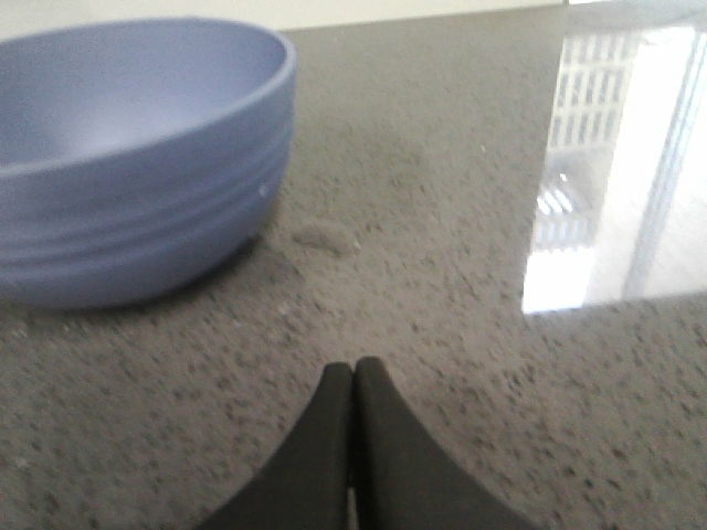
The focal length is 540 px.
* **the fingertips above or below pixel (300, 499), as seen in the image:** above
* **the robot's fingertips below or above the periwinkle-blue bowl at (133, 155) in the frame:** below
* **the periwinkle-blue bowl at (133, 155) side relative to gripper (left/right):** left
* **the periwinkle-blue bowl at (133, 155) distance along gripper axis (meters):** 0.038
